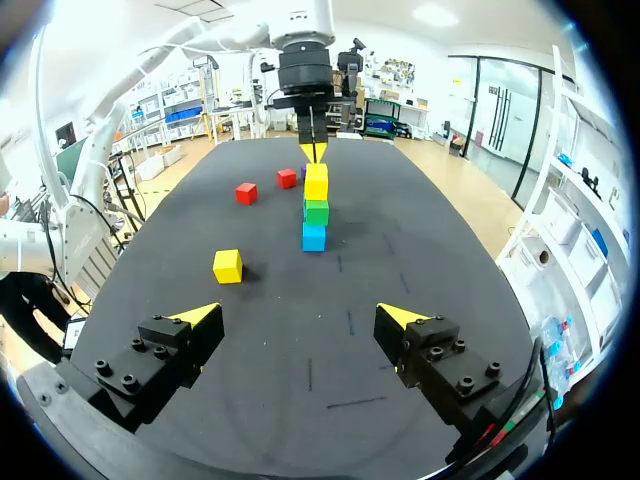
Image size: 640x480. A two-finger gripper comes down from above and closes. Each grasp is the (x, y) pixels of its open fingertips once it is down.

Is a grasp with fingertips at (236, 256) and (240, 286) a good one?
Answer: Yes

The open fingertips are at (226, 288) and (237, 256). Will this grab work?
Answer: Yes

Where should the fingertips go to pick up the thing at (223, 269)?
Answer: [[212, 272], [250, 270]]

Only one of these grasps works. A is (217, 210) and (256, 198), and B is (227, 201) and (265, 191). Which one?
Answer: B

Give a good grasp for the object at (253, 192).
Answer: [[232, 196], [261, 198]]

